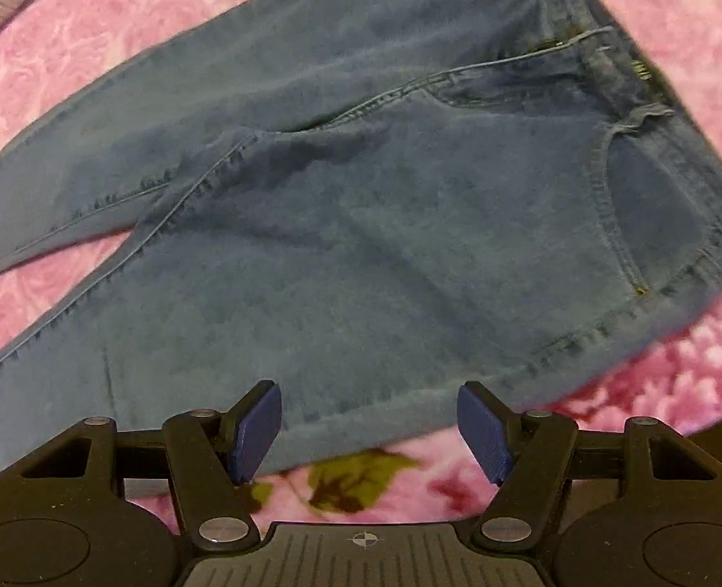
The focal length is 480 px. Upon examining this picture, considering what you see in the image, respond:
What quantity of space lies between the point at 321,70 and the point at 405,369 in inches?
8.84

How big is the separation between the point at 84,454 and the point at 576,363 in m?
0.26

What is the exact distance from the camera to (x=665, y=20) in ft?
0.94

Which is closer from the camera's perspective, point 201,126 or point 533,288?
point 533,288

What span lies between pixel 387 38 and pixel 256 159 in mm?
137

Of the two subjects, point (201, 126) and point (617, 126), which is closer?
point (617, 126)

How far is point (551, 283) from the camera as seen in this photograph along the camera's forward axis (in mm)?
270

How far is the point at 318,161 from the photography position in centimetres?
30.7

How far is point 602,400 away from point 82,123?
550 millimetres

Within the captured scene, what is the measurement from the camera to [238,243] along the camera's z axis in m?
0.33

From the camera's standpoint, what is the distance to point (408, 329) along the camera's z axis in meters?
0.28

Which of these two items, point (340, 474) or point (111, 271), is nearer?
point (340, 474)

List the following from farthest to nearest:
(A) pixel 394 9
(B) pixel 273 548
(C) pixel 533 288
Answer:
1. (A) pixel 394 9
2. (C) pixel 533 288
3. (B) pixel 273 548

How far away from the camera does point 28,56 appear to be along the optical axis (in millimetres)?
535

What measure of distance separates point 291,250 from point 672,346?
255 millimetres

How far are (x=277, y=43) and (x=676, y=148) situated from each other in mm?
319

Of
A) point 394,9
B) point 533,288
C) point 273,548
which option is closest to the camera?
point 273,548

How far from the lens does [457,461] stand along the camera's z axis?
11.30 inches

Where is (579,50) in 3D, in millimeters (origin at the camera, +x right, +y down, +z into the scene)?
(165, -183, 302)

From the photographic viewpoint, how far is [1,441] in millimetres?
409

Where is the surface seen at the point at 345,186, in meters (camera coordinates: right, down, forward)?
(-0.010, -0.067, 0.296)

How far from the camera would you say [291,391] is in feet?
1.02

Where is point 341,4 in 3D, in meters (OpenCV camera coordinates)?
(-0.017, -0.237, 0.344)
